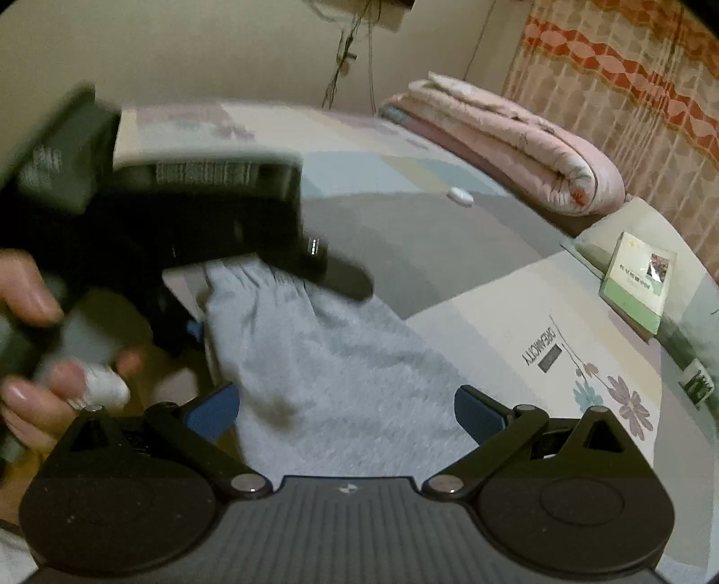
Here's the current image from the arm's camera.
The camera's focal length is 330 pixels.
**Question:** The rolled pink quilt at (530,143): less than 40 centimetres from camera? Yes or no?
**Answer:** no

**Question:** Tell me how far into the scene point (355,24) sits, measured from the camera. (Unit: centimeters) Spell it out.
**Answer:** one hundred twenty-five centimetres

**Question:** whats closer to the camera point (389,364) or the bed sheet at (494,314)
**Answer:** point (389,364)

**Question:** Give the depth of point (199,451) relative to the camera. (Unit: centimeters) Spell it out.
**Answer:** six centimetres

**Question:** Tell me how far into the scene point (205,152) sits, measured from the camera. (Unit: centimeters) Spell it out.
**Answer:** forty-eight centimetres

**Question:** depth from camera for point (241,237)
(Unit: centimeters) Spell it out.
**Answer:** eleven centimetres

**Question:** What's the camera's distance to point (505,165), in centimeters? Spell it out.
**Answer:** eighty-eight centimetres

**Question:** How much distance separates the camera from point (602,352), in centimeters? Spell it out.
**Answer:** forty centimetres

